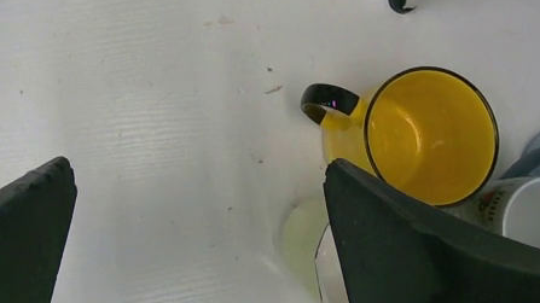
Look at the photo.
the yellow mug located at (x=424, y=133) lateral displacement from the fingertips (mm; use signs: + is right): 172
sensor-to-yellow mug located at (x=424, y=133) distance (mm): 363
